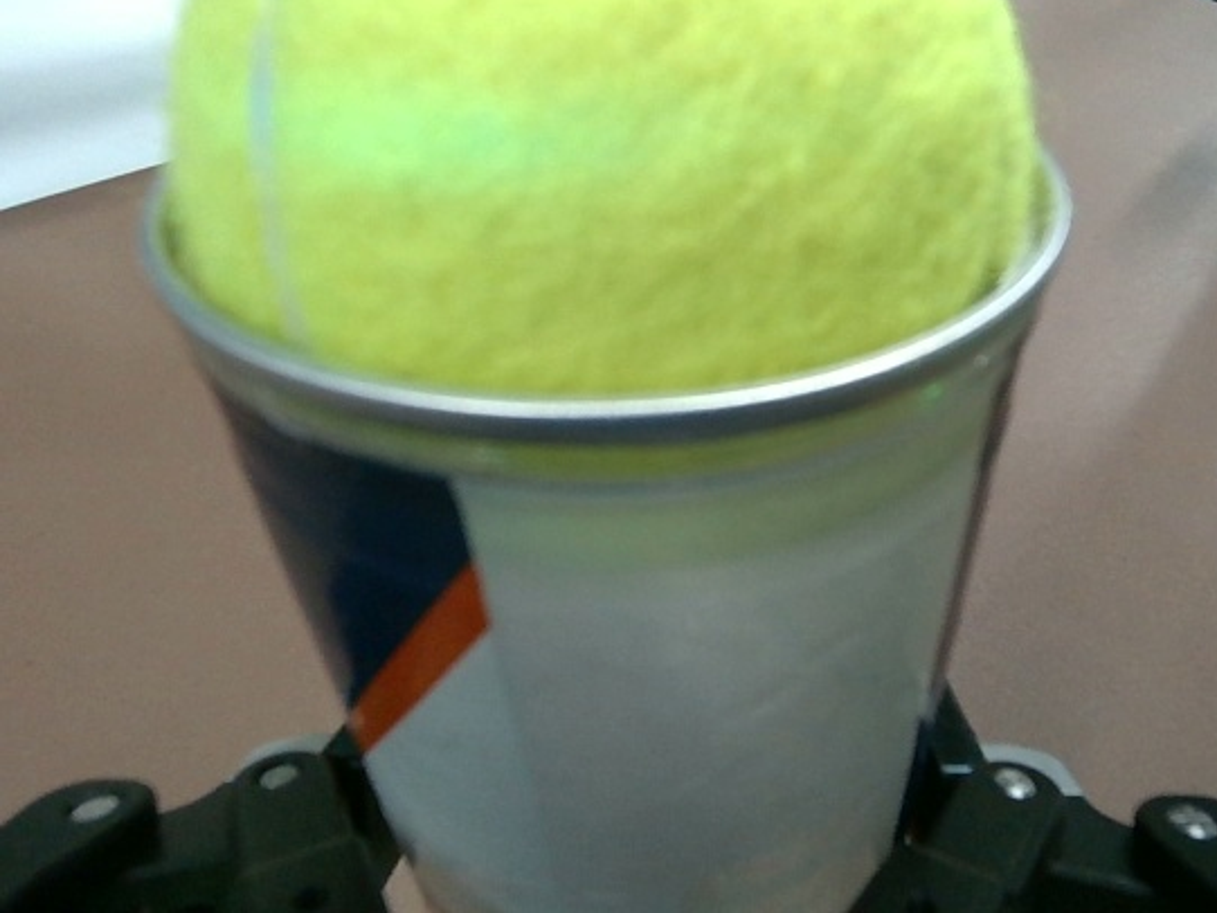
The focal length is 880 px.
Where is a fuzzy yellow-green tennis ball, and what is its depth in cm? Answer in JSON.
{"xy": [572, 113], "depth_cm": 6.3}
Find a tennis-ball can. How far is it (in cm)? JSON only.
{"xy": [637, 637], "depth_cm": 7.8}
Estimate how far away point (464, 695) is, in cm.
8.2
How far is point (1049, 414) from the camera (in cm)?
37.6
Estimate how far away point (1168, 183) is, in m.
0.566
